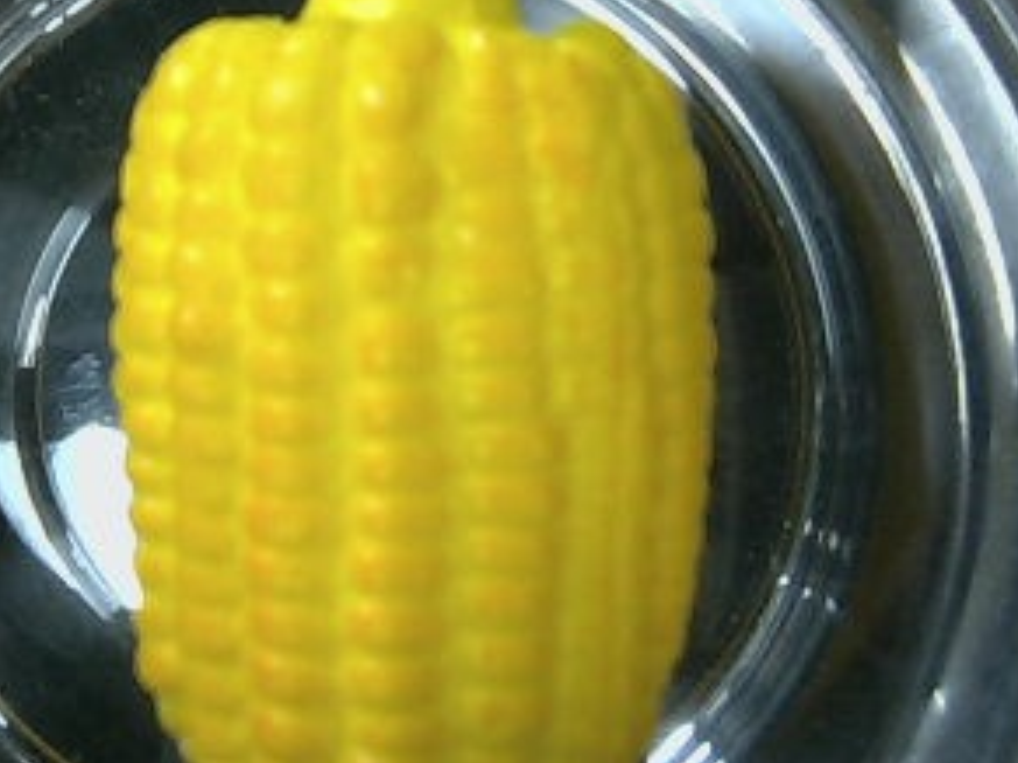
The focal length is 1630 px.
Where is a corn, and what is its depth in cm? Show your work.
Pixel: (418, 341)
Opposite edges: (134, 491), (704, 491)
Apparent size = 704 - 134 = 570 px
True size ~ 4.9 cm
Depth = focal length * true size / apparent size = 1630 * 4.9 / 570 = 14.0 cm
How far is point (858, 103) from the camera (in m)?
0.255
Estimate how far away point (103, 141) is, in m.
0.329
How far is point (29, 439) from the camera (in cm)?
33.5
